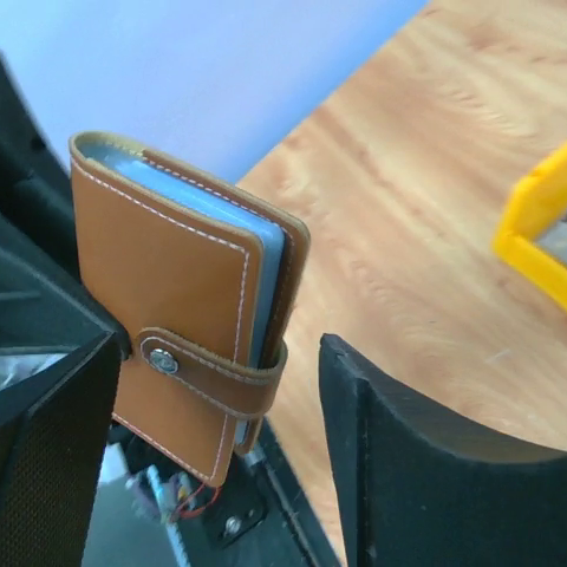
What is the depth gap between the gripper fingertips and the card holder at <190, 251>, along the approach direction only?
9 millimetres
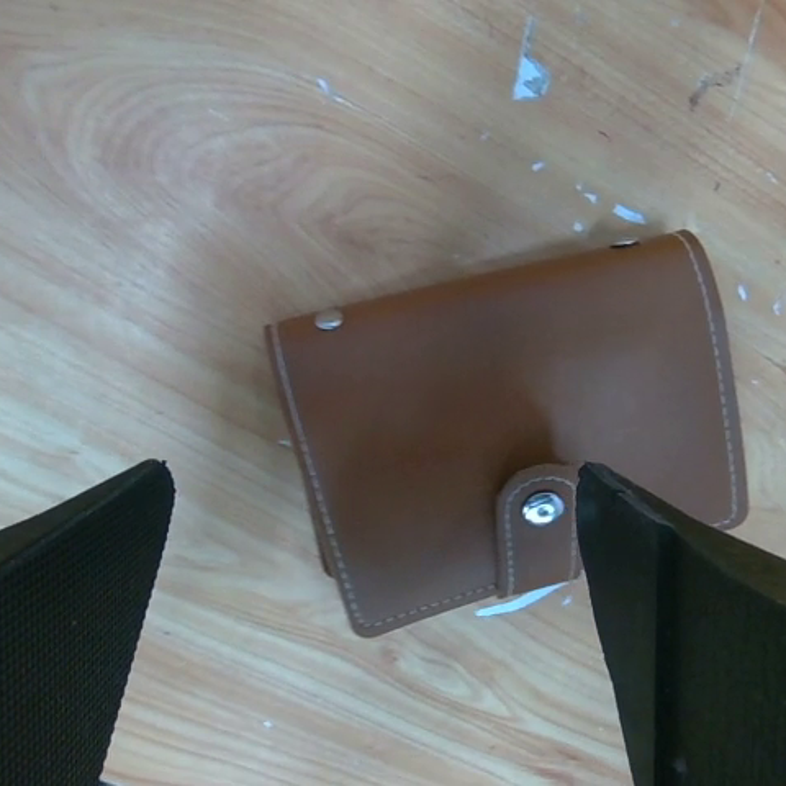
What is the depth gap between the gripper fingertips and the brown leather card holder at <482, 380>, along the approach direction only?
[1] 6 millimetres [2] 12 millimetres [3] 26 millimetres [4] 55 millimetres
3
